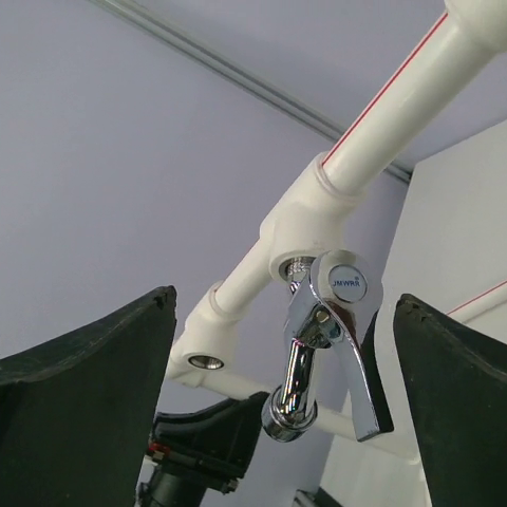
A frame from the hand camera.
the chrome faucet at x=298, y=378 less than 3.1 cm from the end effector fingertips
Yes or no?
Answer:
No
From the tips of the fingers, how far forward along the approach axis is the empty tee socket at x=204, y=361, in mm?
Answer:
About 57 mm
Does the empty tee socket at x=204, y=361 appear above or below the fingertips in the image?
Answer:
Below
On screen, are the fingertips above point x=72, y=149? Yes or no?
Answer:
No
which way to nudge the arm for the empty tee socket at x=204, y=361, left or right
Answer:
Left
